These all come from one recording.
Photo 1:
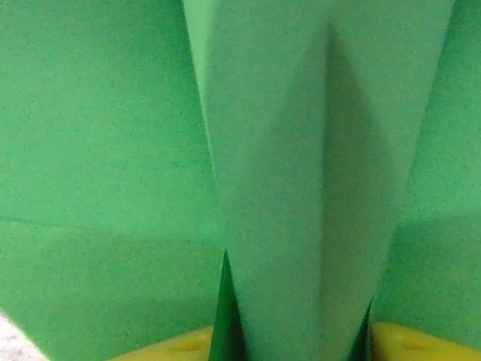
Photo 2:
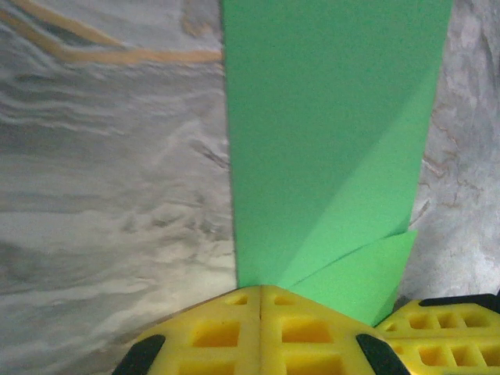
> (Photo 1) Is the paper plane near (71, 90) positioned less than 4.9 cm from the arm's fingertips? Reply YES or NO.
NO
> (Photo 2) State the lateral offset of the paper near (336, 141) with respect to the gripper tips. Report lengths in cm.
right by 2.5
